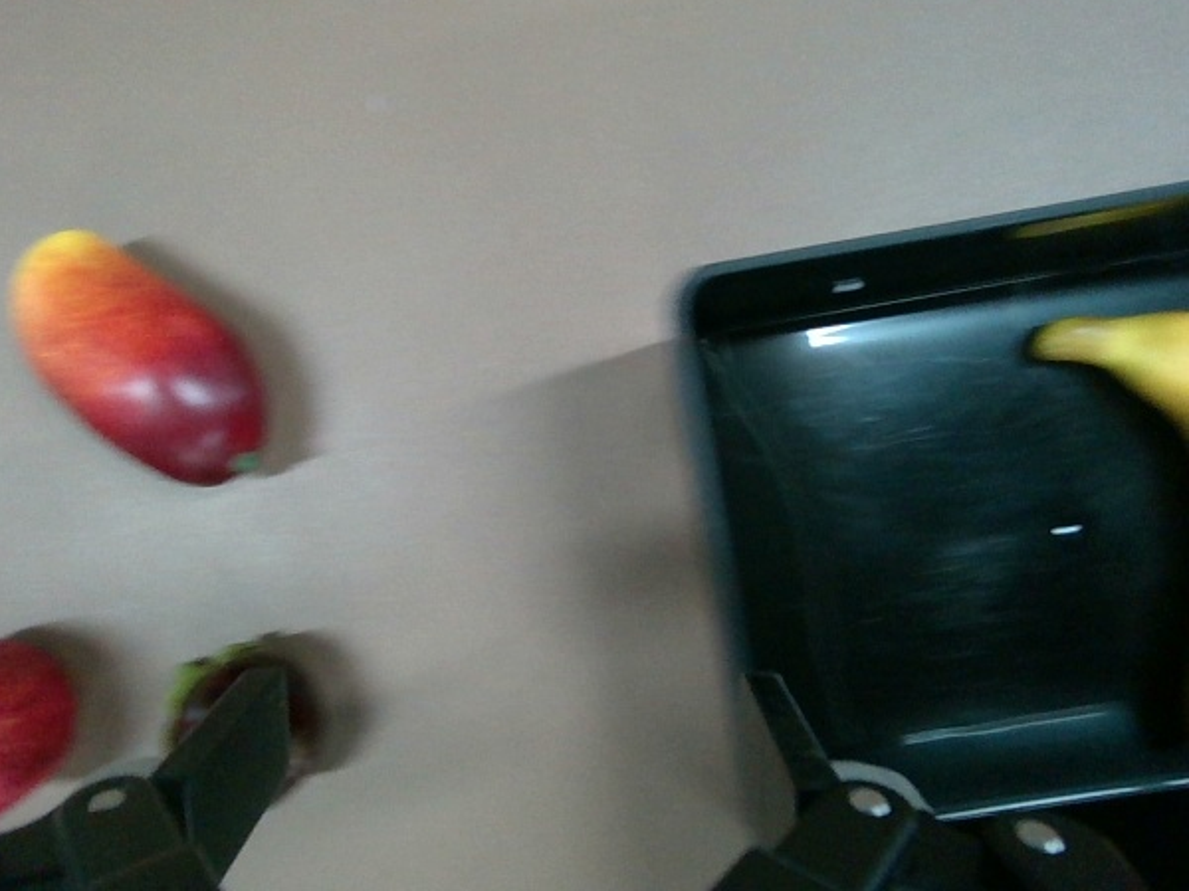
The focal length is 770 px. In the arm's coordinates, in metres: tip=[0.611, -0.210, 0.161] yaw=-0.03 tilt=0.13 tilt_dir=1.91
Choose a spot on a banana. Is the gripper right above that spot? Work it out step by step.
Banana: pixel (1142, 351)
Where the gripper would land: (556, 581)
Gap right in the picture ≈ 0.229 m
Gap up in the picture ≈ 0.091 m
Picture right, in the arm's axes = (cos(yaw), sin(yaw)) = (cos(-0.03), sin(-0.03)) = (1.000, -0.030)
Picture up, in the arm's axes = (-sin(yaw), cos(yaw)) = (0.030, 1.000)
Move = gap right * picture right + gap up * picture up = 0.229 * (1.000, -0.030) + 0.091 * (0.030, 1.000) = (0.232, 0.084) m
Target = tip + move = (0.611, -0.210) + (0.232, 0.084) = (0.843, -0.126) m
Distance to move = sqrt(0.232^2 + 0.084^2) = 0.247 m
Lined up (within 0.02 m)? 0.247 >= 0.02, so no
